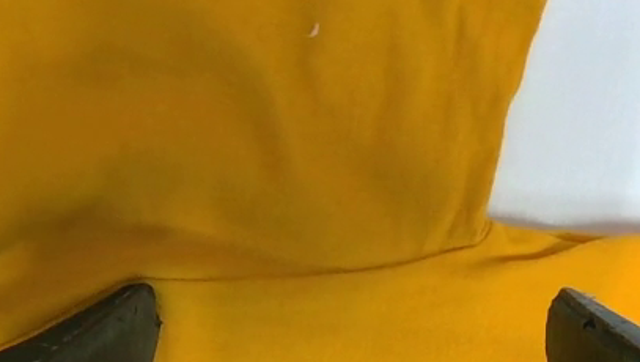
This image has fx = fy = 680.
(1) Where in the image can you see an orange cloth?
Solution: x=58, y=76
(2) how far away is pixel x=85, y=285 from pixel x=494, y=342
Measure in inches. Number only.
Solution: 4.3
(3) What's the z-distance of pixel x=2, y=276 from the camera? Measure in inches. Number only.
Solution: 5.5
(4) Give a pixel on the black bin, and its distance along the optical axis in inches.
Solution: not found
